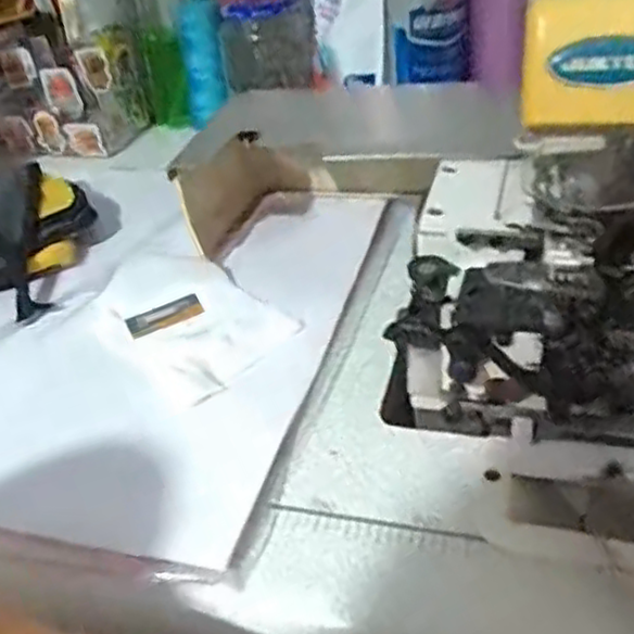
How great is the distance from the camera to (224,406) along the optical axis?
1.415 ft

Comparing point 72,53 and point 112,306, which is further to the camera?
point 72,53

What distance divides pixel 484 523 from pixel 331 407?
110 mm

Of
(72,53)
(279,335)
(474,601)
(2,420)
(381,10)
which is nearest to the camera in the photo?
(474,601)

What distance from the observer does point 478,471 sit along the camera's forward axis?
377 millimetres

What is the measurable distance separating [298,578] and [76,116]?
0.52 metres

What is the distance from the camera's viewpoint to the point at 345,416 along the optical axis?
42.0cm

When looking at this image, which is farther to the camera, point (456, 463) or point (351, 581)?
point (456, 463)

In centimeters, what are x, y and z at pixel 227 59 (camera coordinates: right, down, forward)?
(-8.1, -23.1, 69.4)

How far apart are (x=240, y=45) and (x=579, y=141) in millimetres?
447

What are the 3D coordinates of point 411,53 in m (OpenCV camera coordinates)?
(0.076, -0.210, 0.618)

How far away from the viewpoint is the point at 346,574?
0.34m

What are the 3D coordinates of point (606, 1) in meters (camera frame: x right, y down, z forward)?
(0.104, -0.114, 0.281)

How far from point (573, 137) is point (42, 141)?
22.02 inches

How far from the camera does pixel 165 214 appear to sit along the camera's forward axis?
609 mm

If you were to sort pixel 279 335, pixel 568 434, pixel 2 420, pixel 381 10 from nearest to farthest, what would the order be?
pixel 568 434
pixel 2 420
pixel 279 335
pixel 381 10

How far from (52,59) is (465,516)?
575 millimetres

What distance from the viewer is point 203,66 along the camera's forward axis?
71.4cm

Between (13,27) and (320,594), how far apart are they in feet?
2.07

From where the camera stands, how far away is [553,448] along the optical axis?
371 millimetres

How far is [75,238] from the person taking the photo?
572mm

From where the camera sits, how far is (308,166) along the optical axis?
56.0cm

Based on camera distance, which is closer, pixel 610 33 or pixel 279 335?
pixel 610 33
